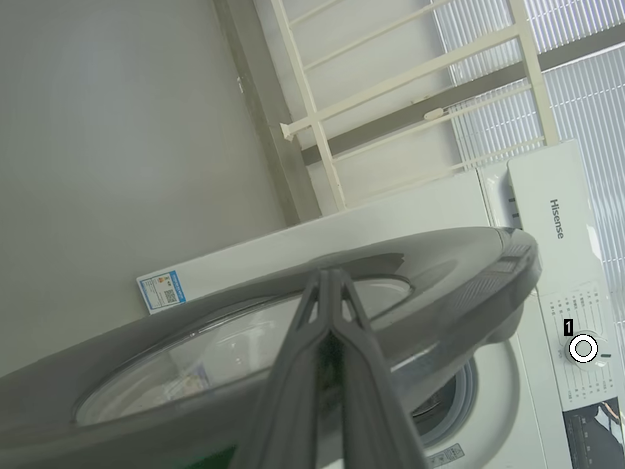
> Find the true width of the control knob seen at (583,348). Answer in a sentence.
A grasp on the control knob seen at (583,348) requires a jaw opening of about 63 mm.
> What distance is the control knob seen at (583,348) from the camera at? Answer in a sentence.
The control knob seen at (583,348) has a depth from the camera of 448 mm.
